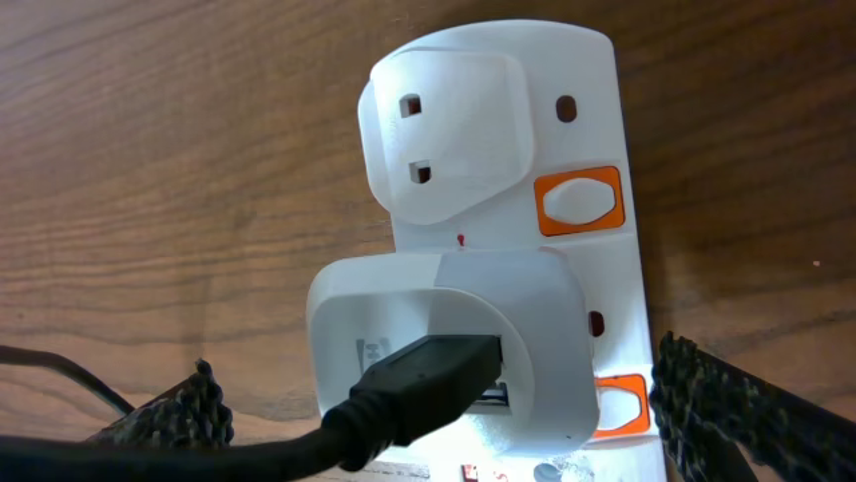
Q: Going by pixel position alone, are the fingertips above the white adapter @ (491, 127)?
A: No.
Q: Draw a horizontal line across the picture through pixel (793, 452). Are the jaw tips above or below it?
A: The jaw tips appear above pixel (793, 452) in the picture.
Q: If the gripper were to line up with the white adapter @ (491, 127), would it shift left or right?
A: Looks like right.
